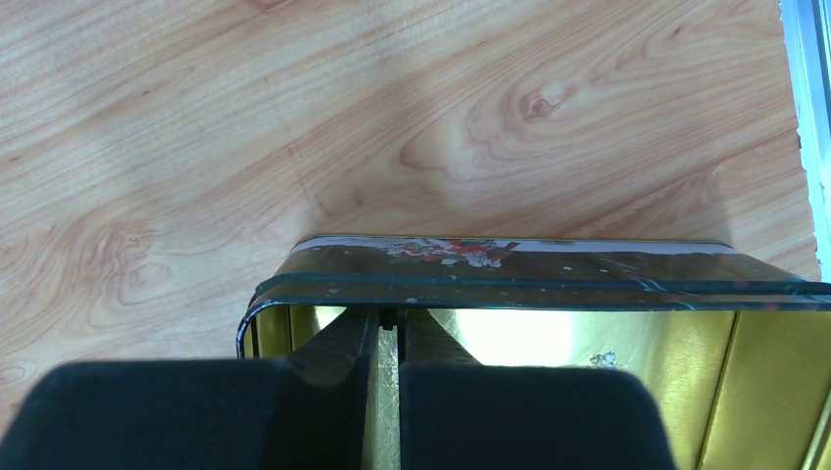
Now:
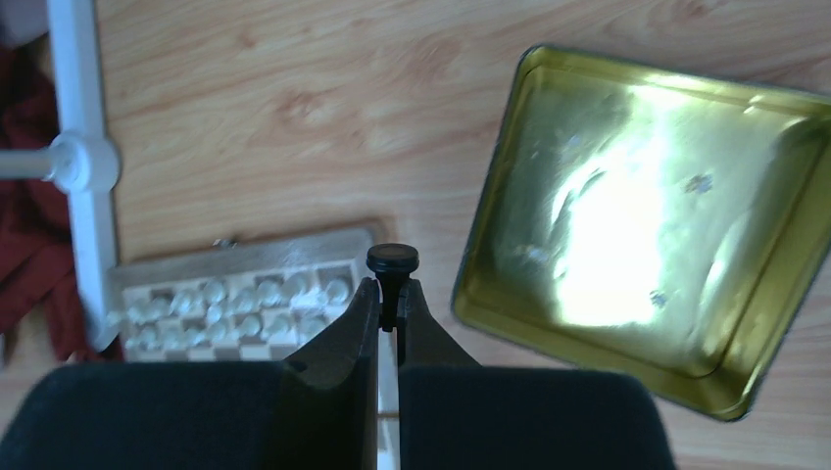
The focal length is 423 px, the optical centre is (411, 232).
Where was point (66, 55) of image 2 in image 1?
out of view
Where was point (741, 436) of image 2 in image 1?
out of view
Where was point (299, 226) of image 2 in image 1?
out of view
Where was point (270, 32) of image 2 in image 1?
out of view
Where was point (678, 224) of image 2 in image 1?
hidden
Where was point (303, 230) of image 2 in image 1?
out of view
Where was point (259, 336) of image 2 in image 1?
out of view
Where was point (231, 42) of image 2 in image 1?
out of view
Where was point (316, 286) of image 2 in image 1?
out of view
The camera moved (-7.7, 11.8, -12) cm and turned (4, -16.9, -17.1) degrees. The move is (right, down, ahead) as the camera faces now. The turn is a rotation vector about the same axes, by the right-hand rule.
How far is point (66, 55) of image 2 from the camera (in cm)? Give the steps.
Same point in image 1: out of view, so can't triangulate
Estimated depth ≈ 38.1 cm
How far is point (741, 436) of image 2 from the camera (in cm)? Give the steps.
Same point in image 1: out of view, so can't triangulate
Estimated depth ≈ 27.1 cm
